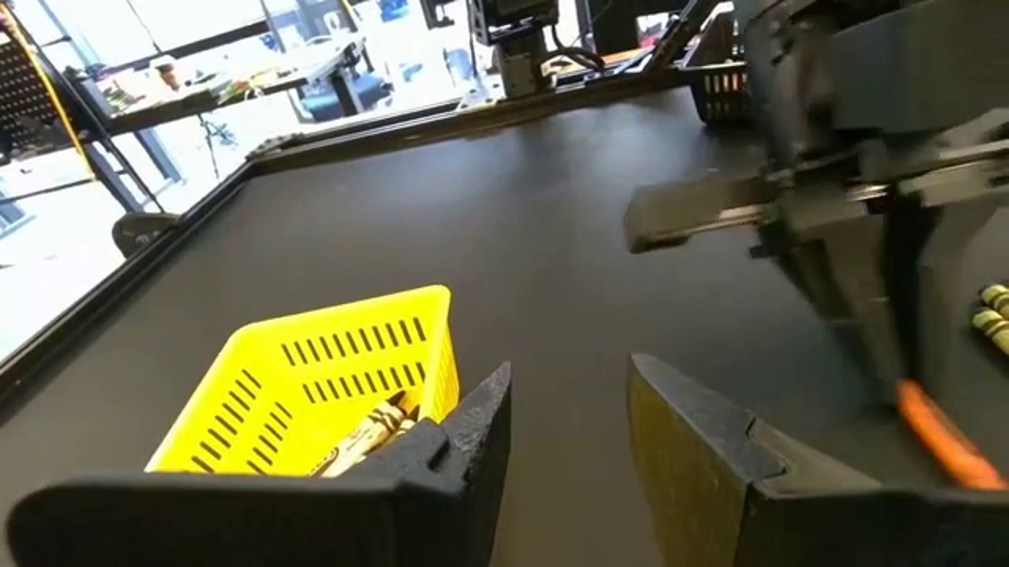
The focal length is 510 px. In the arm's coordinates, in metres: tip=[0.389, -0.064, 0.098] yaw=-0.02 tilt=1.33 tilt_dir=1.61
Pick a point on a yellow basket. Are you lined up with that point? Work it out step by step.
Yellow basket: pixel (317, 396)
Going straight down, the gripper lands: below the picture
Error right in the picture ≈ -0.134 m
Error up in the picture ≈ 0.108 m
Picture right, in the arm's axes = (cos(yaw), sin(yaw)) = (cos(-0.02), sin(-0.02)) = (1.000, -0.020)
Picture up, in the arm's axes = (-sin(yaw), cos(yaw)) = (0.020, 1.000)
Move = error right × picture right + error up × picture up = -0.134 × (1.000, -0.020) + 0.108 × (0.020, 1.000) = (-0.132, 0.111) m
Goal = tip + move = (0.389, -0.064) + (-0.132, 0.111) = (0.257, 0.047) m
Length of the move = √((-0.132)² + 0.111²) = 0.172 m
Lined up (within 0.02 m)? 0.172 ≥ 0.02, so no
